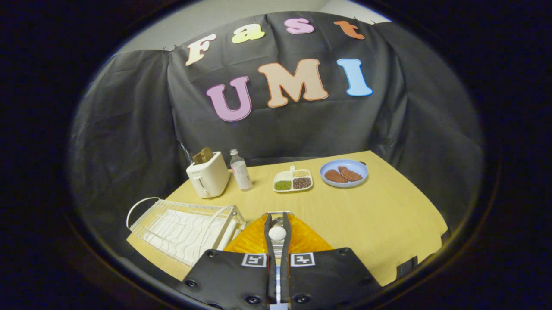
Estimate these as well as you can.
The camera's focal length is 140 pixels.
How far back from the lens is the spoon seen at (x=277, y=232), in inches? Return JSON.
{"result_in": 3.9}
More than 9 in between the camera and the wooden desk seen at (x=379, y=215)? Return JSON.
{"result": true}
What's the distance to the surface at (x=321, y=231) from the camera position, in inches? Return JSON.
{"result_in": 12.2}
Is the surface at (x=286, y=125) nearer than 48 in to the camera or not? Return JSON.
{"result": true}
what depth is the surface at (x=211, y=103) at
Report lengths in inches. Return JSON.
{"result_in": 29.7}
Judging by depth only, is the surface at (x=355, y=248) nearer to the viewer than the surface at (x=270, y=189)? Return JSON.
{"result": true}
